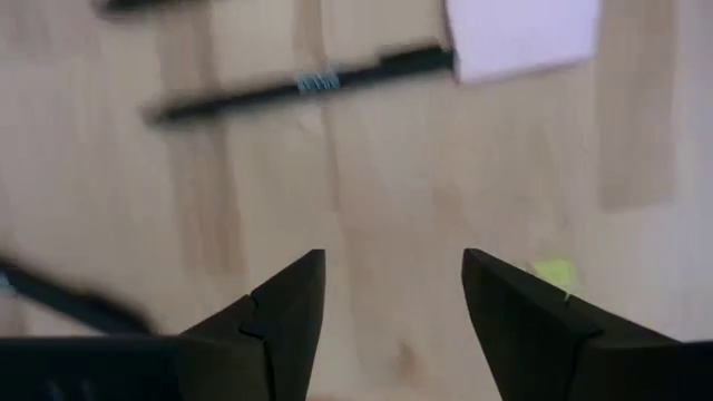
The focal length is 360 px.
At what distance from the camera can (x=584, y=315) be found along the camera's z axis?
0.064m

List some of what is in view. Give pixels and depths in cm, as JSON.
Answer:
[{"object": "small yellow scrap", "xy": [553, 271], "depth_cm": 19.3}, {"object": "pen", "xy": [301, 81], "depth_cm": 15.7}]

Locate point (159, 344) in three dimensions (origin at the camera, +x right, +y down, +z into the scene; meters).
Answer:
(-0.019, 0.014, 0.035)

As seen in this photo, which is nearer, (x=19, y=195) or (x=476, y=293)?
(x=476, y=293)

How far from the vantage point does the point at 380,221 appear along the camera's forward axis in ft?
0.570

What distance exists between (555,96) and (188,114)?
175 mm

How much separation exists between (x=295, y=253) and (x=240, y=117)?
6.6 centimetres

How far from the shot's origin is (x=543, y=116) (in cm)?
18.1

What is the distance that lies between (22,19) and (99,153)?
56 millimetres

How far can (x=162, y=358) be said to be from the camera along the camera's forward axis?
1.37 inches

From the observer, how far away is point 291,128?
16.2cm

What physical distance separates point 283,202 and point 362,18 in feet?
0.295

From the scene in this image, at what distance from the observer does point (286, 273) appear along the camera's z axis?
0.085m

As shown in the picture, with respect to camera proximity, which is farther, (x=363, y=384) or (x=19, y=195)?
(x=363, y=384)

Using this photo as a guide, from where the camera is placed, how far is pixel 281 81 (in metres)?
0.156

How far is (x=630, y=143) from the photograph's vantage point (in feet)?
0.631

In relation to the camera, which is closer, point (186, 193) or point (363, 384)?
point (186, 193)

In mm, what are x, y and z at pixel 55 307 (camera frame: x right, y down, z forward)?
(-127, 44, 149)
